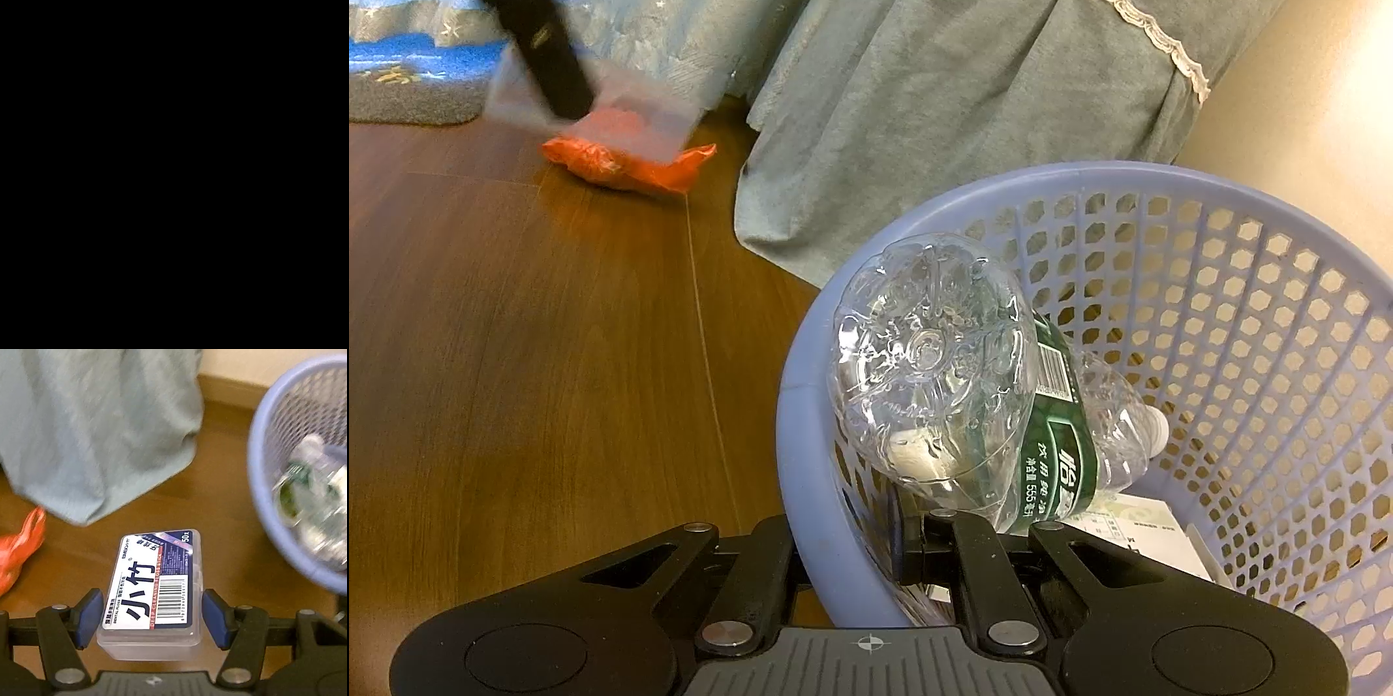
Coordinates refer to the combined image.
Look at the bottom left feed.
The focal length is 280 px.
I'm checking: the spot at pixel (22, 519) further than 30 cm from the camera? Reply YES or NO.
YES
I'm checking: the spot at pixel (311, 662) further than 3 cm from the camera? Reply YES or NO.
YES
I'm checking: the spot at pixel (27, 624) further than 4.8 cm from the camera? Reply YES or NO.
YES
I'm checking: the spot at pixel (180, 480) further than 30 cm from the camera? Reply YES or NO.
YES
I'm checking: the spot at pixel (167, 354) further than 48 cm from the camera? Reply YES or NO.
NO
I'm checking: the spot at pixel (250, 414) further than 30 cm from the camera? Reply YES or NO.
YES
